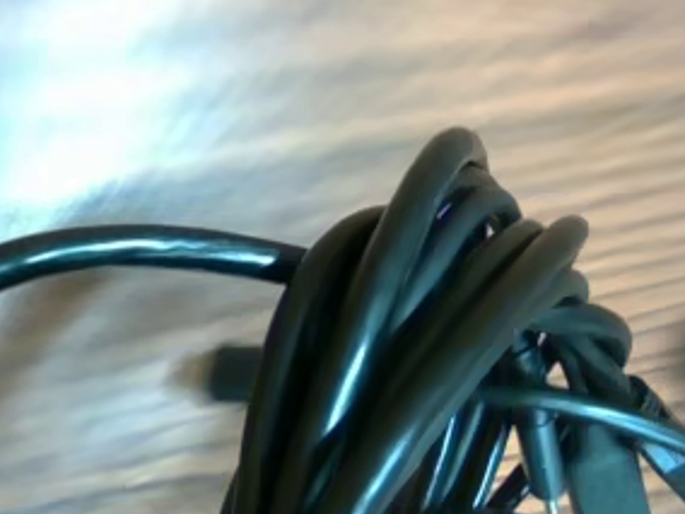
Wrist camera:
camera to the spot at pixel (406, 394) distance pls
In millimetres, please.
89
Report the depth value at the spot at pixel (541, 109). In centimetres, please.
26.0
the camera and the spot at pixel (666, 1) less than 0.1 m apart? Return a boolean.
False
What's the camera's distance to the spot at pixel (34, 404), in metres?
0.179
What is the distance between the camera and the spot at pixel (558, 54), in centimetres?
26.5
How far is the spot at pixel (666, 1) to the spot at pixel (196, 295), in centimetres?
20.2
